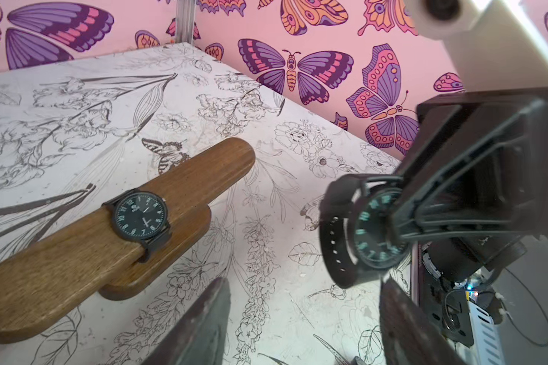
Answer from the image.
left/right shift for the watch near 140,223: 14.0 centimetres left
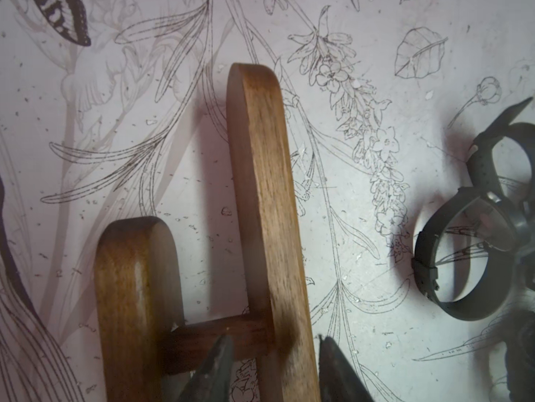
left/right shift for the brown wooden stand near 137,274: 5.9 centimetres left
